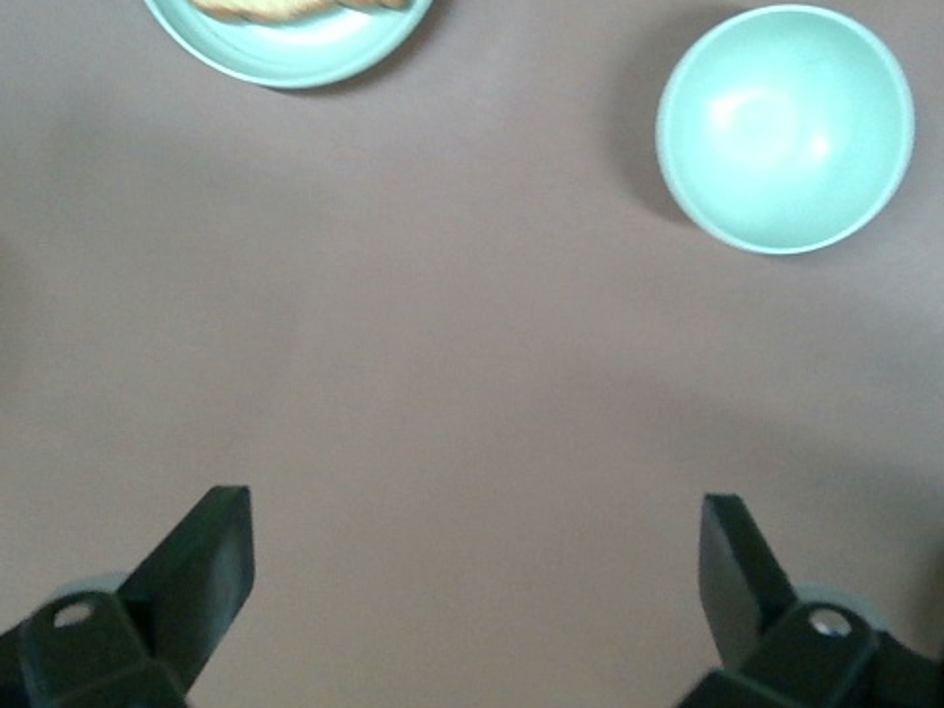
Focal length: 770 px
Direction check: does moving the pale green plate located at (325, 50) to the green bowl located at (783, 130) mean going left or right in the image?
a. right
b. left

a

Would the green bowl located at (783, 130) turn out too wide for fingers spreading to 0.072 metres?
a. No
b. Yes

b

